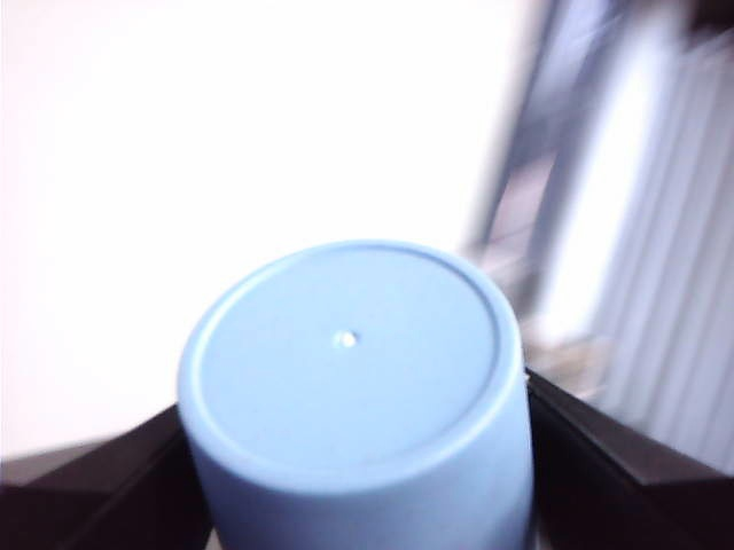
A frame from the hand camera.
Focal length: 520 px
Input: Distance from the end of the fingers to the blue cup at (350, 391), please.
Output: 5.1 cm
